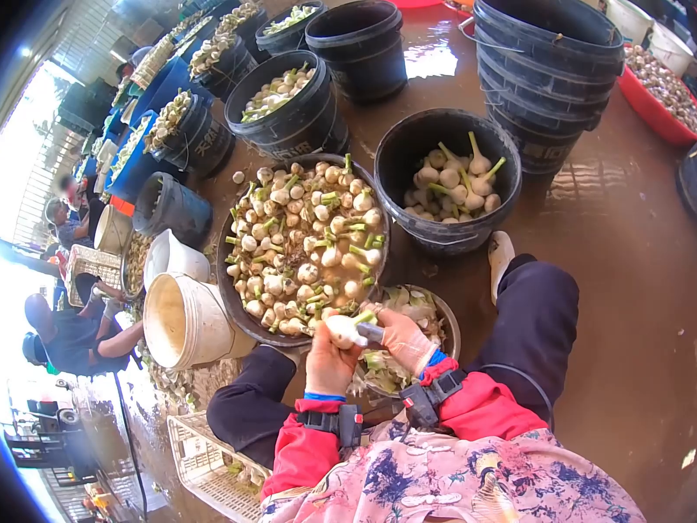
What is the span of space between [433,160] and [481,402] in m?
0.59

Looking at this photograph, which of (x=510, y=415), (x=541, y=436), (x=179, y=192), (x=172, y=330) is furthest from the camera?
(x=179, y=192)

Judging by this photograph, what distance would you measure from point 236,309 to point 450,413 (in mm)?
754

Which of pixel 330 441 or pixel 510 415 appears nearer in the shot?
pixel 510 415

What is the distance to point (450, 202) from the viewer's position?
671 mm

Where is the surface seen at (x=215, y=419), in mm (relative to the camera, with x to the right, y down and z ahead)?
(-299, 335, 461)

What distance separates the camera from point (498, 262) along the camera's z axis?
702 millimetres

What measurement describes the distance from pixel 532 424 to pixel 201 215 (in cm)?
144.7

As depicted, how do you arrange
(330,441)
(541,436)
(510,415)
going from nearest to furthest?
(541,436)
(510,415)
(330,441)

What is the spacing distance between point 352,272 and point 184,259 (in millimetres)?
828

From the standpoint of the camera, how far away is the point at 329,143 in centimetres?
88.9

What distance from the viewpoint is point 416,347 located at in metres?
0.38

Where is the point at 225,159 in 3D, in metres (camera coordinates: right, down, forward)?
(-0.715, -0.576, 1.351)

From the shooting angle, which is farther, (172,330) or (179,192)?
(179,192)

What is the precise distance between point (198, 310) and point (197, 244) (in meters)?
0.62

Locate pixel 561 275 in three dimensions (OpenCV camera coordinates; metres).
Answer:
(0.297, 0.017, 0.291)

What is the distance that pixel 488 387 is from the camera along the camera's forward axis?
1.005ft

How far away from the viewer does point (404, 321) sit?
0.43m

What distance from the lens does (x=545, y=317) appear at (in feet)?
0.94

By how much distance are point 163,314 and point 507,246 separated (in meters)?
1.26

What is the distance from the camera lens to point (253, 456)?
0.42 meters

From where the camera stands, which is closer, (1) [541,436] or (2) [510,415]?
(1) [541,436]

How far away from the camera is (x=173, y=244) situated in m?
1.00
